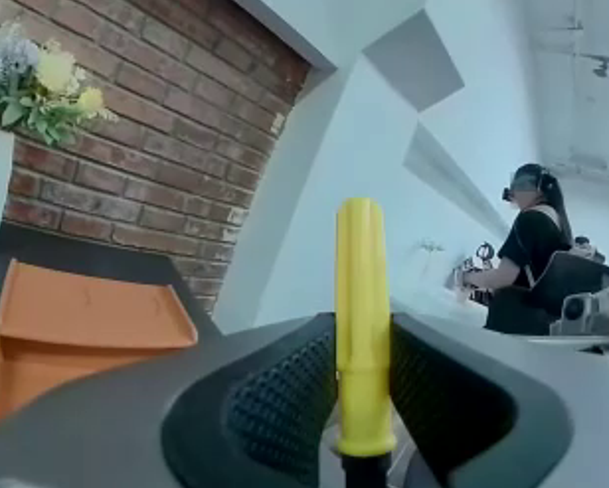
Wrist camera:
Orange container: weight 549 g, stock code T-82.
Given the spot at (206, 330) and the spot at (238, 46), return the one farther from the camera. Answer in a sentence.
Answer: The spot at (238, 46) is farther.
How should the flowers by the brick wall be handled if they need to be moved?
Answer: Move them gently by their container or stems, so the petals and leaves aren't crushed.
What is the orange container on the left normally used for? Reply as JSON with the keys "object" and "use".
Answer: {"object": "orange container", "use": "holding or storing small items"}
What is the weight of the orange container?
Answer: It weighs 549 g.
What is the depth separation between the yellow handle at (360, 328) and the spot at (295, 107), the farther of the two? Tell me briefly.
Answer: 729mm farther.
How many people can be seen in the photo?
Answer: One person can be seen.
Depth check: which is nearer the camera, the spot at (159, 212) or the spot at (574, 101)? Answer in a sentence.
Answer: I'd say the spot at (159, 212).
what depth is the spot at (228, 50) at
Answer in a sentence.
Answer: It's 657mm away.
